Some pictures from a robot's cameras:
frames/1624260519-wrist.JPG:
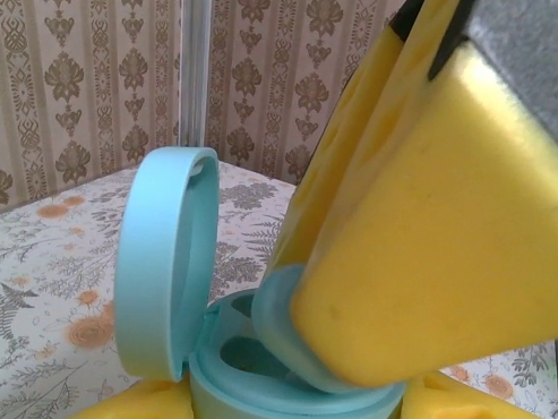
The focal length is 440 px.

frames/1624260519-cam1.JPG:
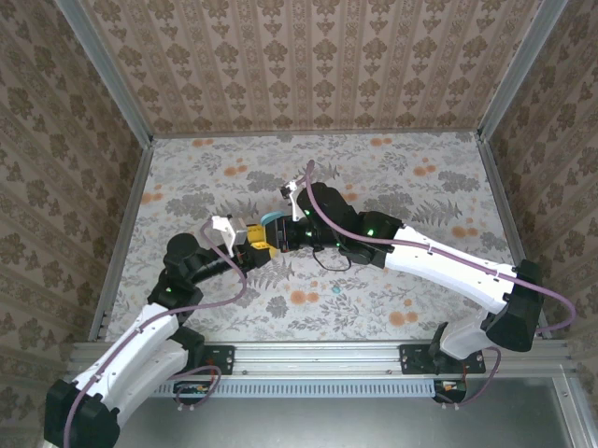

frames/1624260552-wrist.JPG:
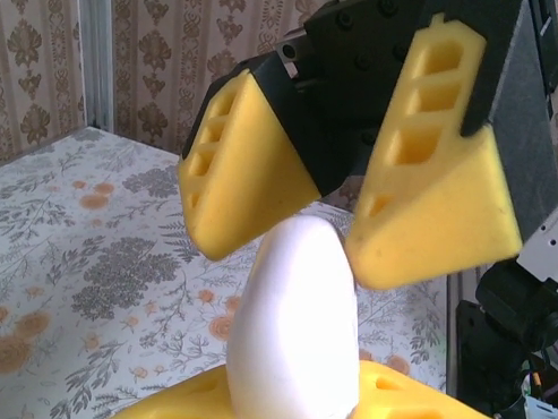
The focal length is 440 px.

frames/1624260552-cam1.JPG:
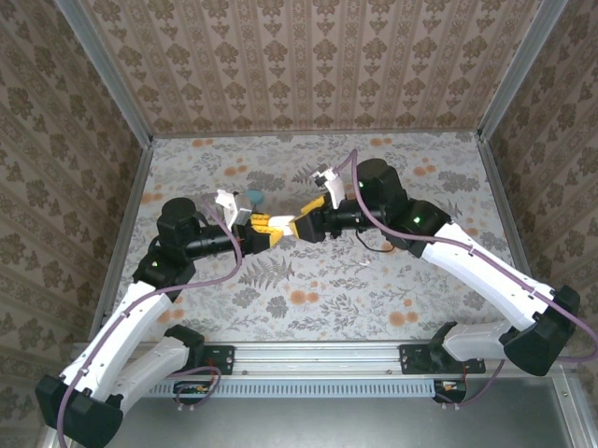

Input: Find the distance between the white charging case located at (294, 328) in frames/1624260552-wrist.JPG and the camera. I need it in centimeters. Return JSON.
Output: {"answer_cm": 6.5}
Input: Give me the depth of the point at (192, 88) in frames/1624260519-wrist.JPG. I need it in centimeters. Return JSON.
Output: {"answer_cm": 91.9}
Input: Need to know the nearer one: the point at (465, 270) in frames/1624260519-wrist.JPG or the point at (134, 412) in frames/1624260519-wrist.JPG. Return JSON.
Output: {"answer": "point at (465, 270) in frames/1624260519-wrist.JPG"}
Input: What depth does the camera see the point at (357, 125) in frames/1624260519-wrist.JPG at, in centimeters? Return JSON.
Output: {"answer_cm": 8.1}
